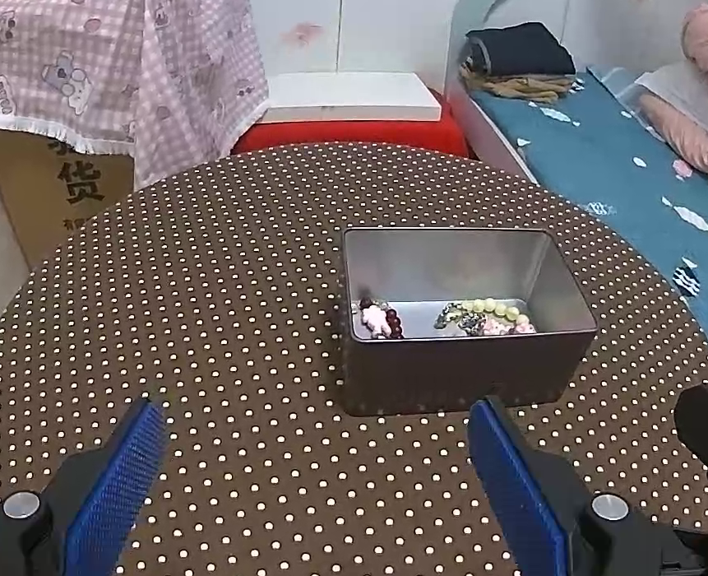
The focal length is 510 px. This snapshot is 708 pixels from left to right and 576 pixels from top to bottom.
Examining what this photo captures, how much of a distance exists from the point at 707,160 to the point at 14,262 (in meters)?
1.847

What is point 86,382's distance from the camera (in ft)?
0.980

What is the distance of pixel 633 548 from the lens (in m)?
0.065

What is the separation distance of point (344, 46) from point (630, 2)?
3.603 feet

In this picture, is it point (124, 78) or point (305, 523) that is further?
point (124, 78)

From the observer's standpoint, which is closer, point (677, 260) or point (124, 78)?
point (124, 78)

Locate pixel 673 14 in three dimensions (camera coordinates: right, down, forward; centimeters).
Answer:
(127.1, -104.3, 148.0)

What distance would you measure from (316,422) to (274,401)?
0.098 ft

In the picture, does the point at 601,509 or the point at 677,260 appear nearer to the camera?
the point at 601,509

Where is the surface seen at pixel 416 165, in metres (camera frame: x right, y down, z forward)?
(0.066, -0.127, 0.518)

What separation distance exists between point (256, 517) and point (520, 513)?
0.197 metres

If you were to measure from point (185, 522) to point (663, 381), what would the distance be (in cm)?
33.4

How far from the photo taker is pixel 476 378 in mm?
281

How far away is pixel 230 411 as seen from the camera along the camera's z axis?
29.5 centimetres

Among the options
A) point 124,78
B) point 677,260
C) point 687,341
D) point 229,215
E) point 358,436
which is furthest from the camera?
point 677,260

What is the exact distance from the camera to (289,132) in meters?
1.364

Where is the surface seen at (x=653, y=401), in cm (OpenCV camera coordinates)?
(21.3, 8.1, 31.0)

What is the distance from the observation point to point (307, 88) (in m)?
1.479

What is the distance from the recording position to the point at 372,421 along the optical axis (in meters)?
0.297

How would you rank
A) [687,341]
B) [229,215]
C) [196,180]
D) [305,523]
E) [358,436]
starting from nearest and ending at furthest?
[305,523] < [358,436] < [687,341] < [229,215] < [196,180]

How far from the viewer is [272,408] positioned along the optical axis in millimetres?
299

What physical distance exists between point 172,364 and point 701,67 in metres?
1.630

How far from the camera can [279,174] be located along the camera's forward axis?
492mm
